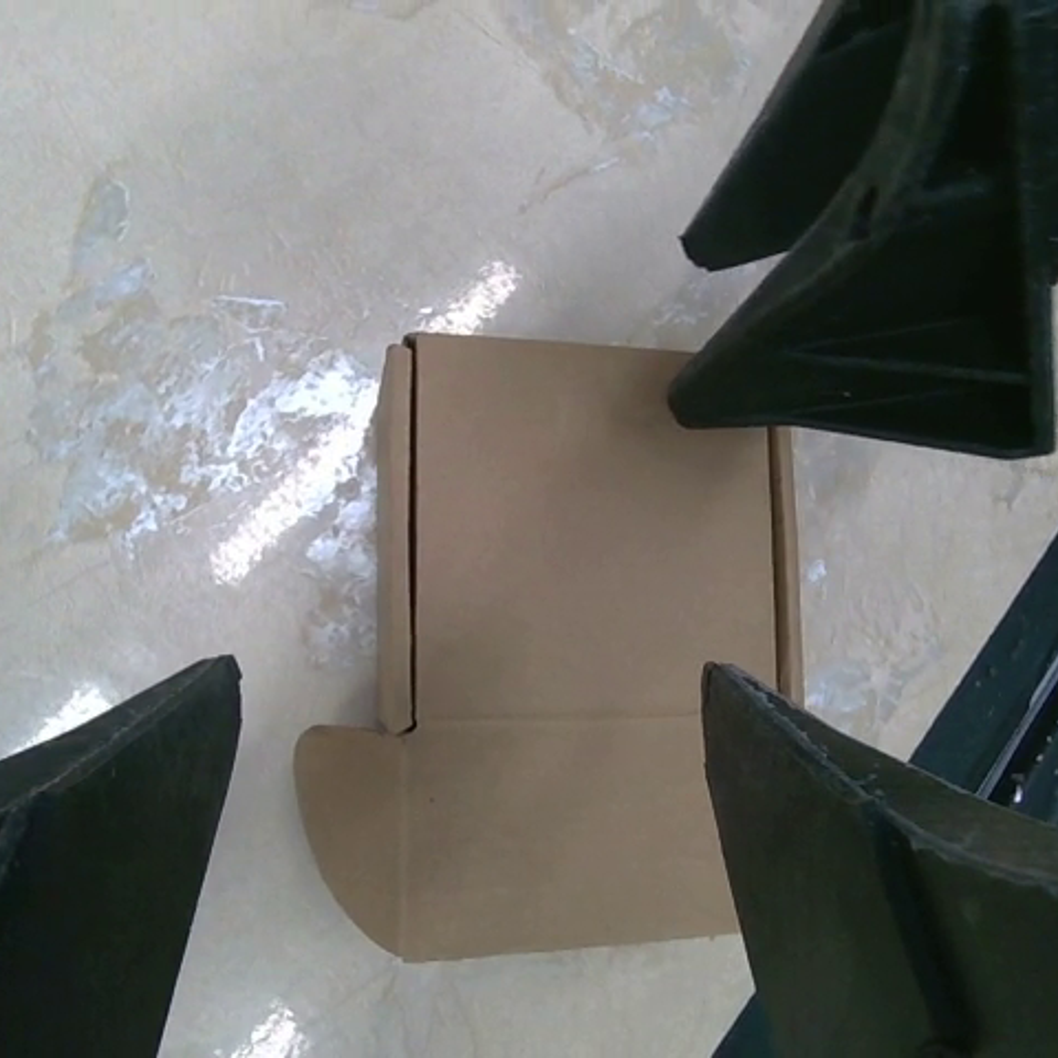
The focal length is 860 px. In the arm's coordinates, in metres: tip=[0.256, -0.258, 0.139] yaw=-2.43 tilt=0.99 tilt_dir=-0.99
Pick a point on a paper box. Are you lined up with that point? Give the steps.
Paper box: at (567, 598)
Where the gripper would land if it went straight down: (425, 670)
Error right in the image ≈ 0.037 m
Error up in the image ≈ 0.018 m
Image right, in the arm's axes = (cos(yaw), sin(yaw)) = (cos(-2.43), sin(-2.43)) = (-0.757, -0.653)
Image up, in the arm's axes = (-sin(yaw), cos(yaw)) = (0.653, -0.757)
Move = error right · image right + error up · image up = 0.037 · (-0.757, -0.653) + 0.018 · (0.653, -0.757) = (-0.016, -0.038) m
New position = tip + move = (0.256, -0.258) + (-0.016, -0.038) = (0.240, -0.296) m
Length of the move = √((-0.016)² + (-0.038)²) = 0.041 m
Lined up (within 0.02 m)? 0.041 ≥ 0.02, so no
